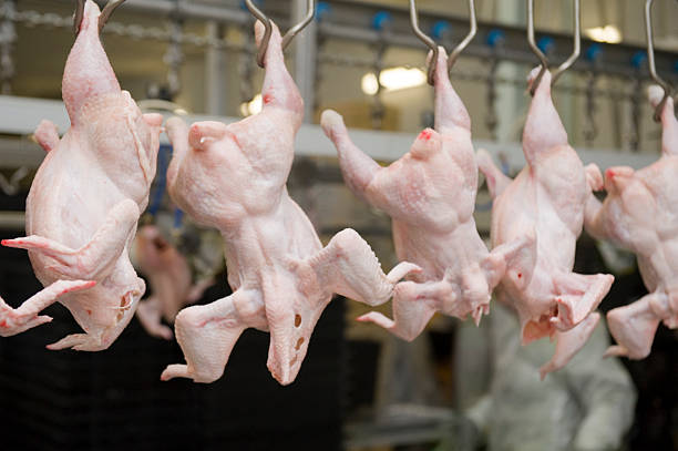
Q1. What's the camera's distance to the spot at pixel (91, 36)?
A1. 143.0 cm

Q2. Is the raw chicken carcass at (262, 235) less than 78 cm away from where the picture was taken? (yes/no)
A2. no

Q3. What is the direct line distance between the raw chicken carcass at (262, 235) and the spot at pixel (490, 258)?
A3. 30.1 cm

